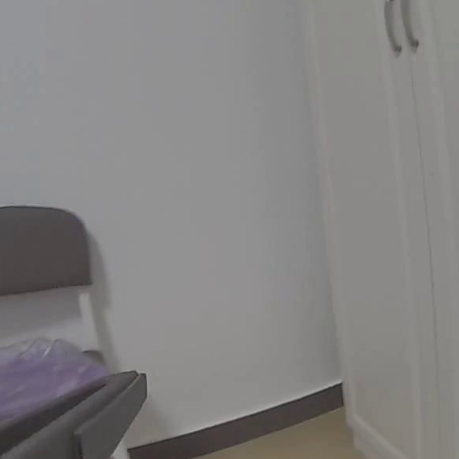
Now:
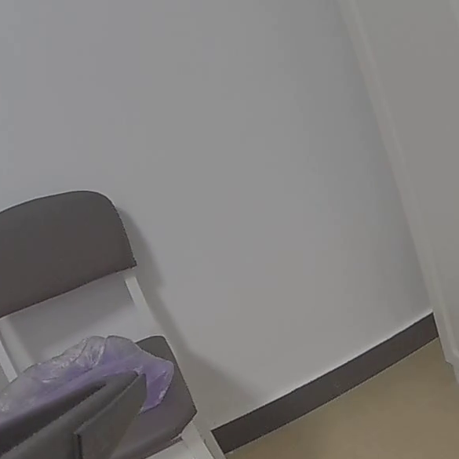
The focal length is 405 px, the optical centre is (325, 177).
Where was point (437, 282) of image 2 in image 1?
[348, 356]
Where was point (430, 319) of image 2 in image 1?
[338, 388]
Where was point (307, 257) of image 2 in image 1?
[241, 310]
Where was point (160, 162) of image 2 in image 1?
[133, 200]
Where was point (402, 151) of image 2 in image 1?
[338, 235]
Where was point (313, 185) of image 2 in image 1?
[259, 249]
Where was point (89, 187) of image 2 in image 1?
[66, 207]
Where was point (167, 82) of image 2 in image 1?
[154, 134]
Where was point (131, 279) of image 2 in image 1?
[84, 295]
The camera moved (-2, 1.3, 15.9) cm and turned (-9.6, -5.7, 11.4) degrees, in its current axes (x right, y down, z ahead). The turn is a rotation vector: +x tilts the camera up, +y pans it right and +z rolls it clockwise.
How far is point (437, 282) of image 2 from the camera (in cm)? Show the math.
Same point in image 1: (348, 356)
Lens distortion: too large to triangulate
Depth: about 86.4 cm
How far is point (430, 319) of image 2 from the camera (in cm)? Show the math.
Same point in image 1: (338, 388)
Lens distortion: too large to triangulate
Depth: about 118.3 cm
